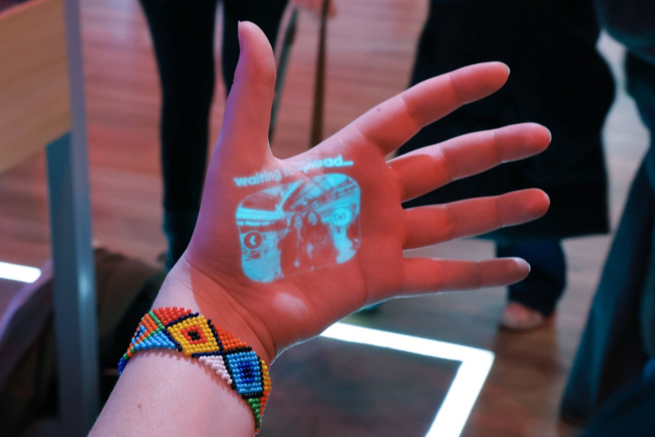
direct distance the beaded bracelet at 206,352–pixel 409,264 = 10.6 cm
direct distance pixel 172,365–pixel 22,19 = 21.3 cm
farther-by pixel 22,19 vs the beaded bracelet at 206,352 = 9.9 cm
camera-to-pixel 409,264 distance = 47.1 cm
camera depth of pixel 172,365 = 41.5 cm
